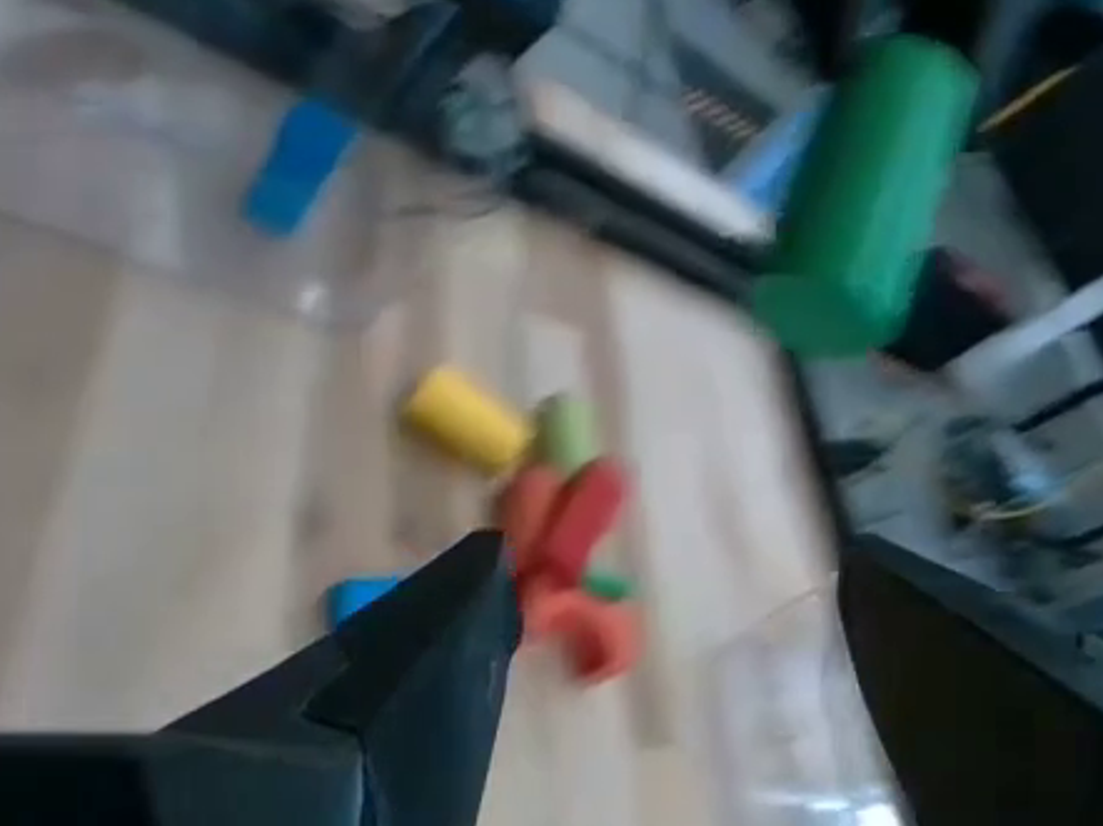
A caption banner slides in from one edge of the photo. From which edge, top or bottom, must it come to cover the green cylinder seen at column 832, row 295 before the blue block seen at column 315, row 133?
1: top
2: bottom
2
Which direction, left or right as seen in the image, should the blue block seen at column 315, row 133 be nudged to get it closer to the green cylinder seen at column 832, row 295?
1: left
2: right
2
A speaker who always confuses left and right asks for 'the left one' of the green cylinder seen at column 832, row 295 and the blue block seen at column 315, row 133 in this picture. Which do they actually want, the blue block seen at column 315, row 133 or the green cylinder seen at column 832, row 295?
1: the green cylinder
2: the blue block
1
